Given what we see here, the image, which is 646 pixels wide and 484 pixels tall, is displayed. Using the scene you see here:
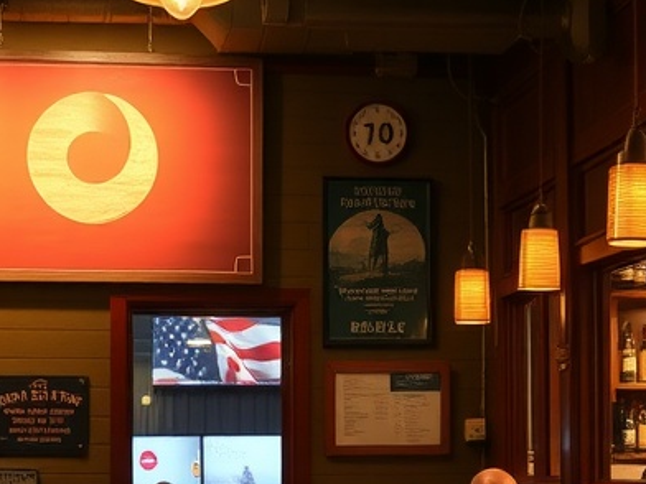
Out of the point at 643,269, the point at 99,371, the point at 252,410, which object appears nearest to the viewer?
the point at 643,269

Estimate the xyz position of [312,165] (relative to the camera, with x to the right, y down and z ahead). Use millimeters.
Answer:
(-59, -408, 8681)

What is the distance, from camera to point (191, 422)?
14.2 meters

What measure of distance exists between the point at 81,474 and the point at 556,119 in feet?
9.87

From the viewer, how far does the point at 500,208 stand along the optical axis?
8.67 metres

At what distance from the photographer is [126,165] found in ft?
27.8

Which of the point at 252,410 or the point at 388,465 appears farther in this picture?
the point at 252,410

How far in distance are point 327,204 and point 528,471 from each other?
69.4 inches

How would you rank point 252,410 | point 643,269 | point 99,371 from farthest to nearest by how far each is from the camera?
point 252,410 → point 99,371 → point 643,269

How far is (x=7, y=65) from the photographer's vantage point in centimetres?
843

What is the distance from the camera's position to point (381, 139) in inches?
344

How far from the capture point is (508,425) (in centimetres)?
842

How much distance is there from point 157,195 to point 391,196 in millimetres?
1258

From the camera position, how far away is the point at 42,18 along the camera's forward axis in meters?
8.39

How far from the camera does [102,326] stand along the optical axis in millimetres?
8419

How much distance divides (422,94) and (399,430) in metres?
1.82

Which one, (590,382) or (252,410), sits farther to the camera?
(252,410)

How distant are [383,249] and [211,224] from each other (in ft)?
3.08

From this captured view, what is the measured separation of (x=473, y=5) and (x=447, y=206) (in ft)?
4.32

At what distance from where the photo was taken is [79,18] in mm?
8401

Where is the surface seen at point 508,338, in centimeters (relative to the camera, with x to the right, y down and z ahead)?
(98, 51, 856)

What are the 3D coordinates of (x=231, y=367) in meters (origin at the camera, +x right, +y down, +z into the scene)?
(-0.81, 1.12, 14.31)
